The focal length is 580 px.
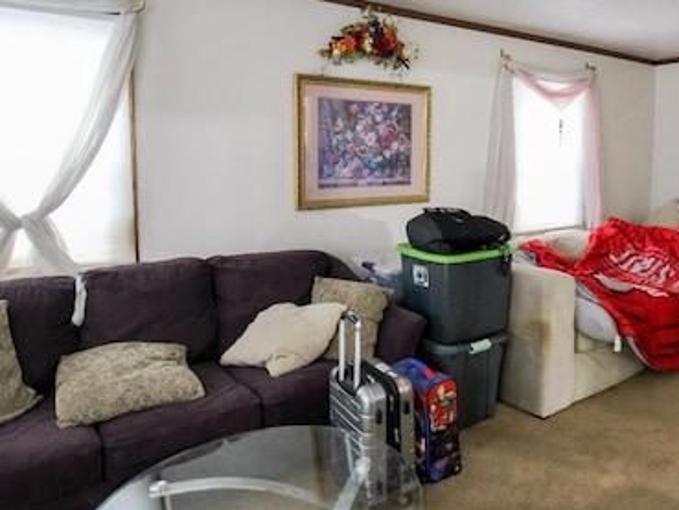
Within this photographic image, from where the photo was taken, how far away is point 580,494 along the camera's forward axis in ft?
7.72

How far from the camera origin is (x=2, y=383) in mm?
2368

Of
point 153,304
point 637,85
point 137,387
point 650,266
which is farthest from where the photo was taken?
point 637,85

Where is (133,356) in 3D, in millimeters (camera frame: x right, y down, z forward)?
(-817, 403, 2552)

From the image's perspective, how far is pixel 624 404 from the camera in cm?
315

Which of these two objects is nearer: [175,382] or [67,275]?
[175,382]

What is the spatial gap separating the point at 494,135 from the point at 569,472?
92.0 inches

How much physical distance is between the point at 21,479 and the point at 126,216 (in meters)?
1.29

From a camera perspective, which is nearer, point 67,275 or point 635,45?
point 67,275

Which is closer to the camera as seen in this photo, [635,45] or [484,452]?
[484,452]

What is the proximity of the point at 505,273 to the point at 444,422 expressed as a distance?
893mm

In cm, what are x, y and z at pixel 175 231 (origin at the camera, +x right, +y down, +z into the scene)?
(-80, -13, 308)

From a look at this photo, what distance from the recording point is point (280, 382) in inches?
99.1

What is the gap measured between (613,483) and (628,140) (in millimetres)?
3492

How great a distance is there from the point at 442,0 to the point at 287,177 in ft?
4.57

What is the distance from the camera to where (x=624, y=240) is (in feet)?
13.3

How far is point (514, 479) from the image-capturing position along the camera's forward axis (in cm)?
250

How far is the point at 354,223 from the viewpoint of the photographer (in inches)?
141

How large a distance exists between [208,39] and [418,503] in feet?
7.84

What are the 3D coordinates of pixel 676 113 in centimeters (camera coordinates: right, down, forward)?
(308, -130, 486)

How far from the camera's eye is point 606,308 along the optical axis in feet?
10.1

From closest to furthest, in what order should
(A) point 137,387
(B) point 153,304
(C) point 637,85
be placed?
(A) point 137,387 < (B) point 153,304 < (C) point 637,85

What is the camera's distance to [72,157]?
2764 mm
